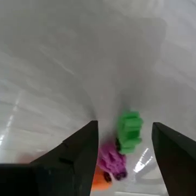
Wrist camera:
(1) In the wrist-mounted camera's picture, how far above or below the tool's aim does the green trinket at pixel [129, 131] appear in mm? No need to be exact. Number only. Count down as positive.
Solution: +1
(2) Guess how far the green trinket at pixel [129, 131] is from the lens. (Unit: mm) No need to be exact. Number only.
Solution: 109
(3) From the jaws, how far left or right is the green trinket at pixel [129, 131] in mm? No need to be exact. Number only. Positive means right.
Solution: +2
